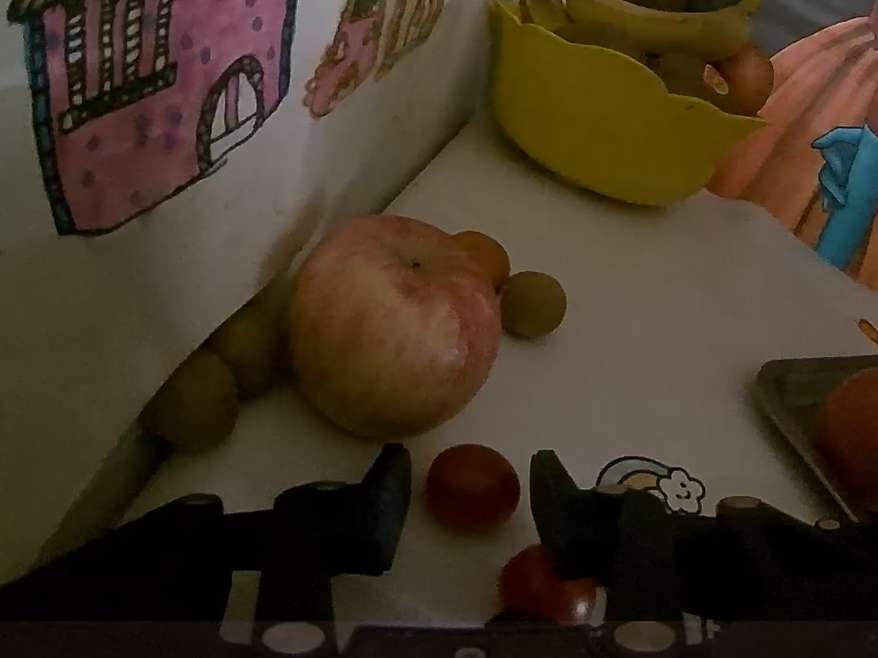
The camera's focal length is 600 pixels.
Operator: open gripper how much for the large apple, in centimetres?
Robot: 6.0 centimetres
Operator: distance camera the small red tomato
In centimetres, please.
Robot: 15.8 centimetres
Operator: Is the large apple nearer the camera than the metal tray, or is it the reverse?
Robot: the large apple
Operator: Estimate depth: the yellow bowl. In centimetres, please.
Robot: 35.4 centimetres
